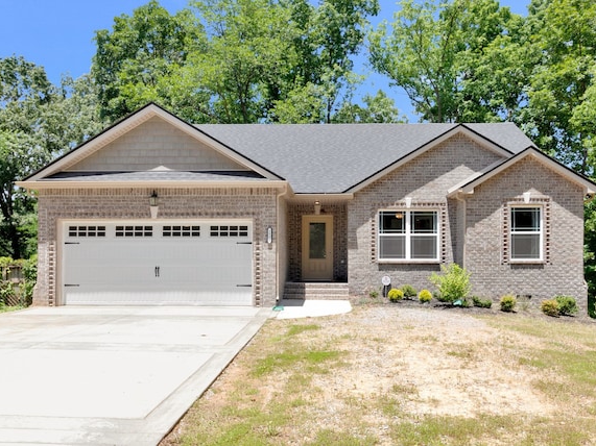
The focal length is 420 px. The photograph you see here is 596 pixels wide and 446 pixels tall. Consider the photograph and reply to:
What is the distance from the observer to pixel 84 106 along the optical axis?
3548 cm

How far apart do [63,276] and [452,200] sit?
1251cm

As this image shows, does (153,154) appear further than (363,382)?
Yes

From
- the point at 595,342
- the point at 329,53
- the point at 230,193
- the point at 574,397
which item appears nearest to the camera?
the point at 574,397

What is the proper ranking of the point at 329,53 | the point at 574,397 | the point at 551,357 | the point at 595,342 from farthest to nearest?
the point at 329,53 > the point at 595,342 > the point at 551,357 > the point at 574,397

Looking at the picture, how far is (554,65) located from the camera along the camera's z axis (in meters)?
23.3

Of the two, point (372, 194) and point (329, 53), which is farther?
point (329, 53)

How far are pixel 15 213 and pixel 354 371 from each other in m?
36.6

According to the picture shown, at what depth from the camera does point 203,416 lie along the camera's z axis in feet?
14.8

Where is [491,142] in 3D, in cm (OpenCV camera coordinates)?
(642, -269, 1401)

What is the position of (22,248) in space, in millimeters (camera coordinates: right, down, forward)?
(-22559, 2094, 34443)

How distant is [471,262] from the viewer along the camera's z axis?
13303mm

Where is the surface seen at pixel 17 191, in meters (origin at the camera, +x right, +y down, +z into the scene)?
(-22.19, -2.52, 33.26)

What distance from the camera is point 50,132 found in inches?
1293

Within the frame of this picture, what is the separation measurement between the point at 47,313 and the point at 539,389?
11.6 metres

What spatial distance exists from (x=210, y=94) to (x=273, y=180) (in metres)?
19.5

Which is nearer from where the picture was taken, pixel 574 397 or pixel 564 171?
pixel 574 397

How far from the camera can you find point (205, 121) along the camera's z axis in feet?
98.7

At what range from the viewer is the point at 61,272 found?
41.4 ft

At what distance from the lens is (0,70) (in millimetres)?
34972

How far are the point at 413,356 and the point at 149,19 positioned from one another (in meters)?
35.4

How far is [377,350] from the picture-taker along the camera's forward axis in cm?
731

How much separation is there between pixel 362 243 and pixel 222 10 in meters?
25.5
